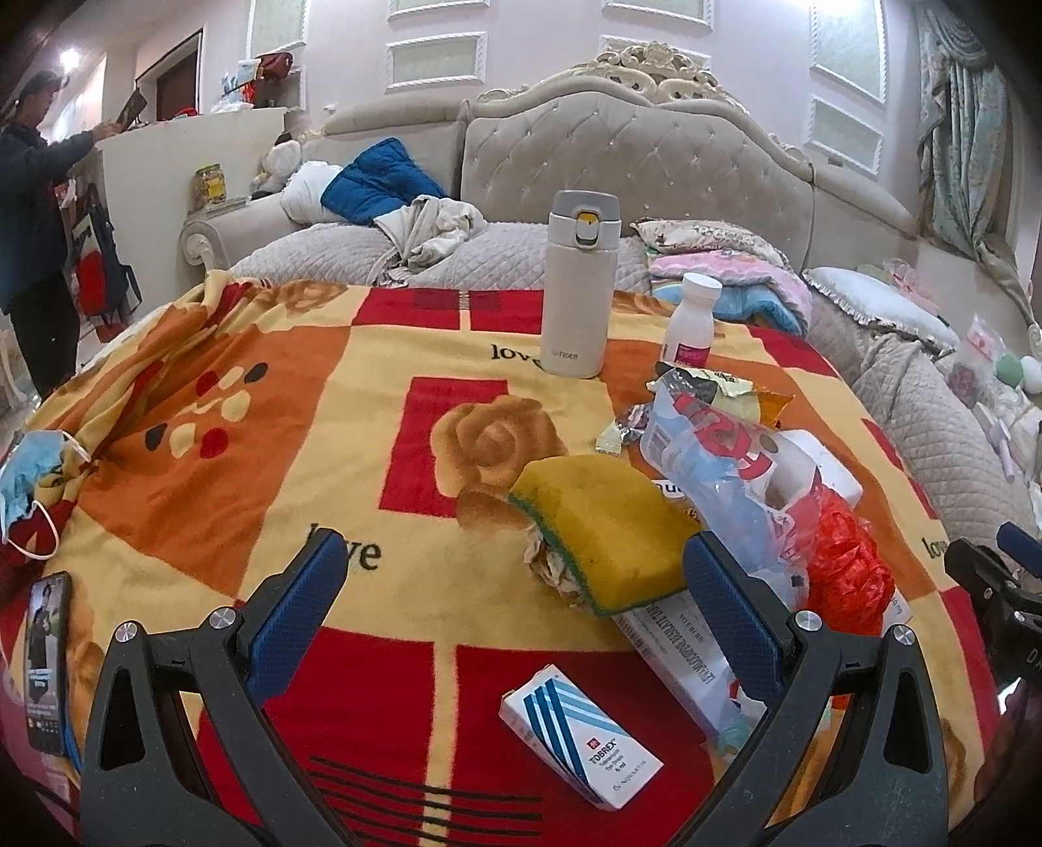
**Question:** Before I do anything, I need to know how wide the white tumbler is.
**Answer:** 6.0 cm.

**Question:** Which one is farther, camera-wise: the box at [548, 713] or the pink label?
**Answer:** The pink label.

